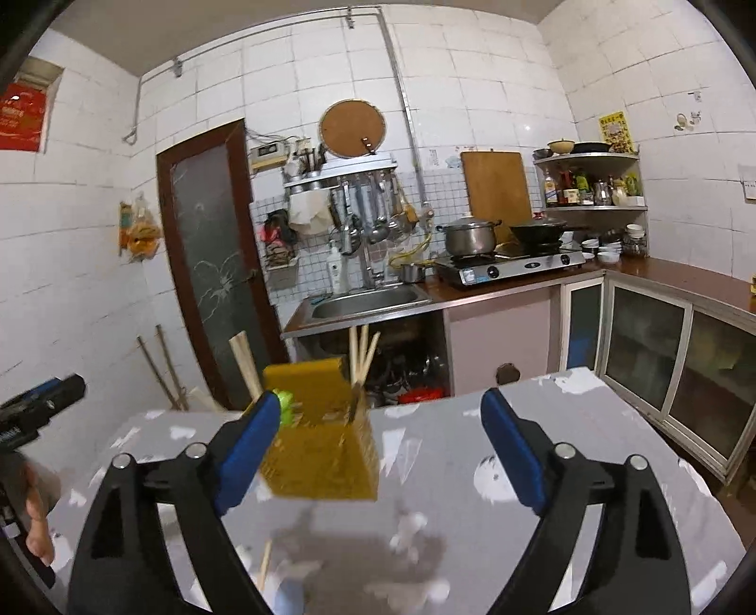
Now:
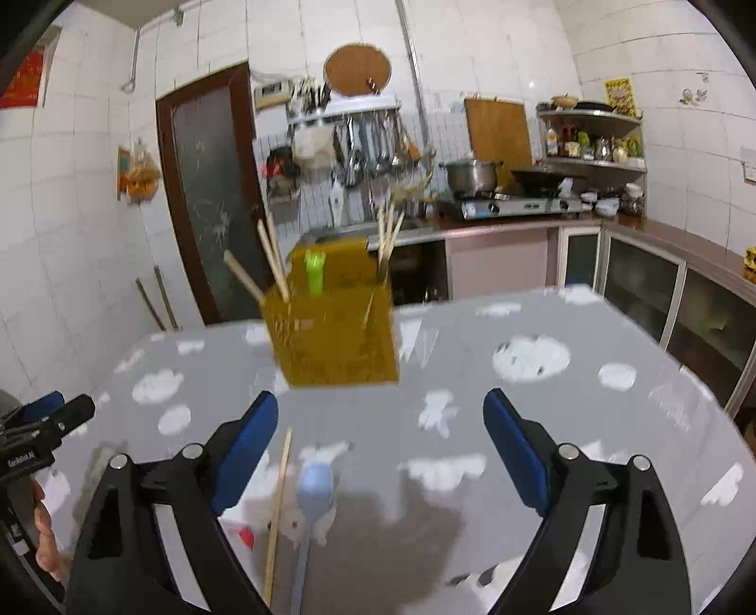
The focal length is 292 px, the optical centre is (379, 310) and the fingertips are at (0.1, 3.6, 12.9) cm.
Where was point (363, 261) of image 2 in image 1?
[339, 384]
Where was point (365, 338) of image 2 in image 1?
[340, 464]
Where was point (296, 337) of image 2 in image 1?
[273, 457]
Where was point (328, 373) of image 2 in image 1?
[307, 490]
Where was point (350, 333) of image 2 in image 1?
[324, 461]
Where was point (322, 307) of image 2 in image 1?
[293, 438]
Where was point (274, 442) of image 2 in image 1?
[256, 547]
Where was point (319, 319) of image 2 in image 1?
[292, 448]
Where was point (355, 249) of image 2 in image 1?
[331, 369]
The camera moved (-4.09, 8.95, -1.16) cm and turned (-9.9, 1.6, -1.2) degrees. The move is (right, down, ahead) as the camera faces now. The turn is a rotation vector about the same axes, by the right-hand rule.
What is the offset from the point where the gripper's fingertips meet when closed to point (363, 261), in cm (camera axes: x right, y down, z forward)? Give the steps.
In image 1: (339, 384)
Lens distortion: small
Corrected for the turn = (339, 384) rotated by (9.9, -1.6, 1.2) degrees = (331, 331)
Parallax in y = 331 − 261 = 70 px
Pixels from centre = 331 − 310 = 21 px
Depth = (focal length × move down − pixels from centre × move ahead) ÷ parallax = (292 × 8.95 − 21 × (-1.16)) ÷ 70 = (2613.4 − (-24.36)) ÷ 70 = 2637.76 ÷ 70 = 37.7 cm
Right of the camera = (x − centre x) × depth ÷ focal length = (363 − 379) × 37.7 ÷ 292 = -2.1 cm
Down from the camera = (y − centre y) × depth ÷ focal length = (261 − 310) × 37.7 ÷ 292 = -6.3 cm
Offset = (right, down, depth) − fingertips = (-2.1, -6.3, 37.7) − (0.1, 3.6, 12.9) = (-2.2, -9.9, 24.8) cm
Is that point where the fingertips would close? no
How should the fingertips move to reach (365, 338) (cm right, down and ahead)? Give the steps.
In image 1: (340, 464)
Lens distortion: too large to triangulate
Depth ≈ 33.1 cm
Right of the camera = (x − centre x) × depth ÷ focal length = (365 − 379) × 33.1 ÷ 292 = -1.6 cm
Down from the camera = (y − centre y) × depth ÷ focal length = (338 − 310) × 33.1 ÷ 292 = 3.2 cm
Offset = (right, down, depth) − fingertips = (-1.6, 3.2, 33.1) − (0.1, 3.6, 12.9) = (-1.7, -0.4, 20.2) cm
Is that point where the fingertips would close? no
